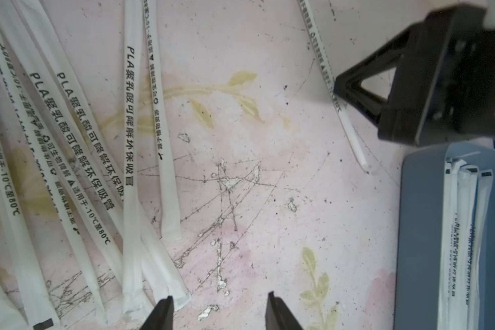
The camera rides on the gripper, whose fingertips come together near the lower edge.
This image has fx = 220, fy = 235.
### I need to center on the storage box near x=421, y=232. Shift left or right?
right

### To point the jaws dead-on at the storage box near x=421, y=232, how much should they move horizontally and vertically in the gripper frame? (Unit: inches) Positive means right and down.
(8.0, 2.1)

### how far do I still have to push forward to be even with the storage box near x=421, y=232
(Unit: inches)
4.7

